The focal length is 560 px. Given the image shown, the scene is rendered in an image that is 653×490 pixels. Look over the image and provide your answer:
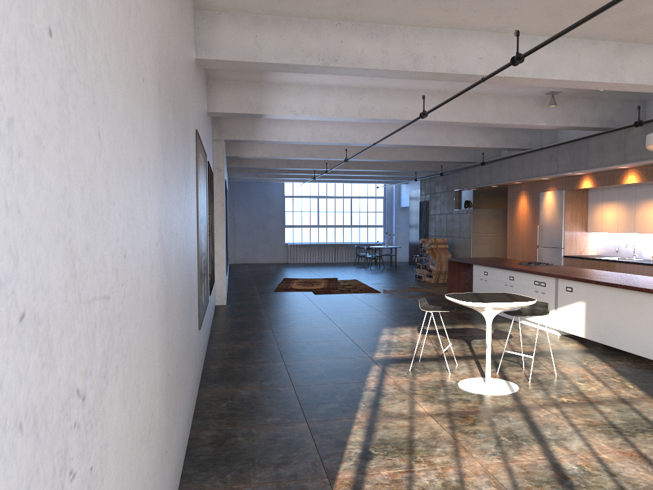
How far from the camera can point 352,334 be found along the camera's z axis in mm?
8770

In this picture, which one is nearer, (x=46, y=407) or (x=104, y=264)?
(x=46, y=407)

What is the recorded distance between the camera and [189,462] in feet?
13.3

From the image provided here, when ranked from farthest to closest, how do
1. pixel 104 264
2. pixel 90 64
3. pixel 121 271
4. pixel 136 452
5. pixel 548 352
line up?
pixel 548 352
pixel 136 452
pixel 121 271
pixel 104 264
pixel 90 64

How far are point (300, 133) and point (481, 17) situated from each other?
6355 millimetres

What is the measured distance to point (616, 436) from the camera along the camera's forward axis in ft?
14.9

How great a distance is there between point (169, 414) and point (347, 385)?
298cm

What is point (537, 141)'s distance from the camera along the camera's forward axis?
13.2 meters

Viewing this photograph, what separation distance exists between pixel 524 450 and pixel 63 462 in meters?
3.77

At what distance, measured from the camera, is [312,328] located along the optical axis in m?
9.25

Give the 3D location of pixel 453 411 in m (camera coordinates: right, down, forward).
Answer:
(0.94, 1.41, 5.15)

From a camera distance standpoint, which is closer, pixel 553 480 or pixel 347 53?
pixel 553 480

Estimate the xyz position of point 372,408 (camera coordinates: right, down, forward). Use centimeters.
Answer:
(21, 140, 524)

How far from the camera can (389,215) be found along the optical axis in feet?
85.6

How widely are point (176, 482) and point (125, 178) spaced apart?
2317mm

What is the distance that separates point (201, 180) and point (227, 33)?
1.74 m

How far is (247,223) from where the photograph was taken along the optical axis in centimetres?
2478

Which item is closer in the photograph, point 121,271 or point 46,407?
point 46,407

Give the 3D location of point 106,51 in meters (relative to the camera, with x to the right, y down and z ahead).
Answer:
(-0.72, -0.61, 1.67)

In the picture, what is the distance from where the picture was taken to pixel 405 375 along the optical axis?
639 cm

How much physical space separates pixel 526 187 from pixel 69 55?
1330cm

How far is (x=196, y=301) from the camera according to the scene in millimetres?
5629

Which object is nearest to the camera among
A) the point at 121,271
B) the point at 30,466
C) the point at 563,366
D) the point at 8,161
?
the point at 8,161
